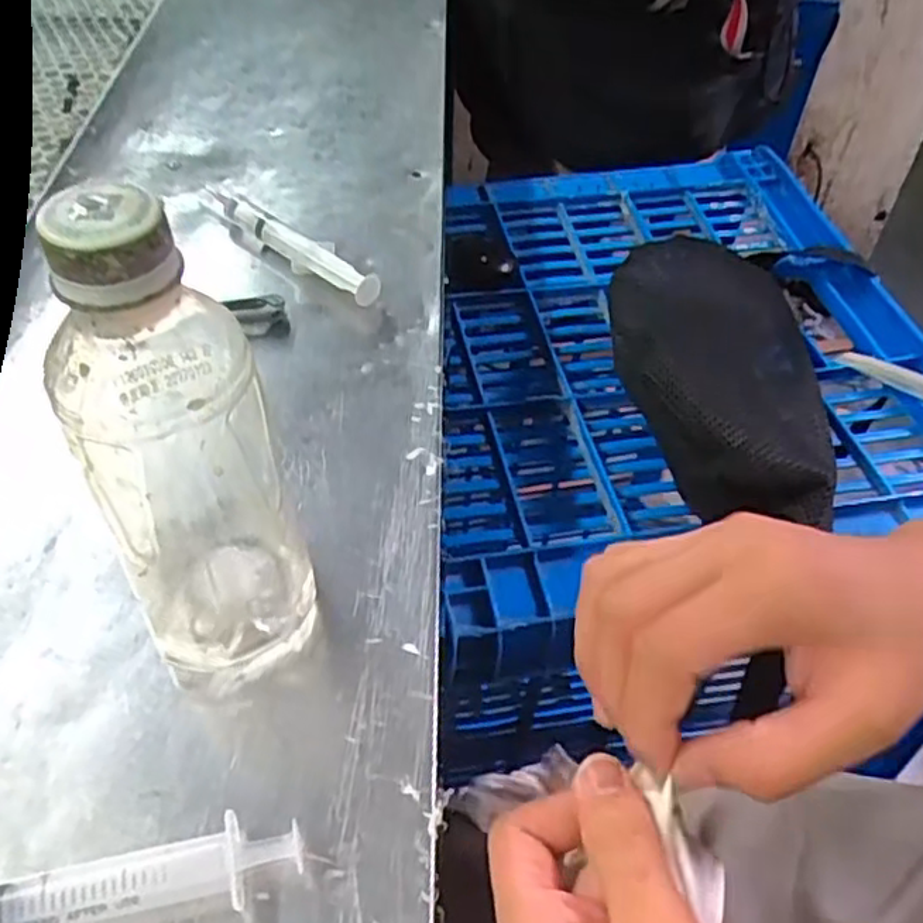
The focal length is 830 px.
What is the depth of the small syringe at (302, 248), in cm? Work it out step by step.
Edge pixels: (206, 198), (379, 296)
Physical size ≈ 11.4 cm
Apparent size = √((379 − 206)² + (296 − 198)²) = 199 px
Depth = focal length × physical size / apparent size = 830 × 11.4 / 199 = 47.5 cm
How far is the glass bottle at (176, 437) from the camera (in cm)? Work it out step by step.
Edge pixels: (68, 187), (277, 667)
Physical size ≈ 16.2 cm
Apparent size = √((277 − 68)² + (667 − 187)²) = 524 px
Depth = focal length × physical size / apparent size = 830 × 16.2 / 524 = 25.7 cm
